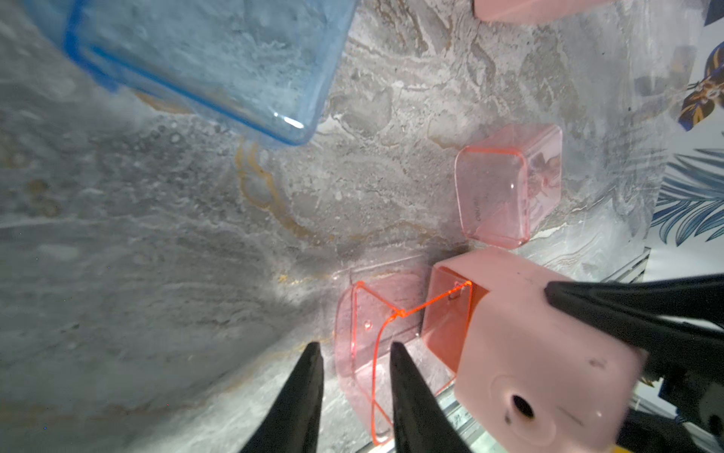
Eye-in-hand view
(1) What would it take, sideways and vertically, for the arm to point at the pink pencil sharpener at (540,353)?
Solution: Right: 2.6 inches, then up: 0.2 inches
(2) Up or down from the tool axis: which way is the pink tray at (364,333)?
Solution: Down
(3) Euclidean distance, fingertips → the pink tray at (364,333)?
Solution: 1.3 inches
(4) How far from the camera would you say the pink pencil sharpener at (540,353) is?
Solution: 3.6 inches
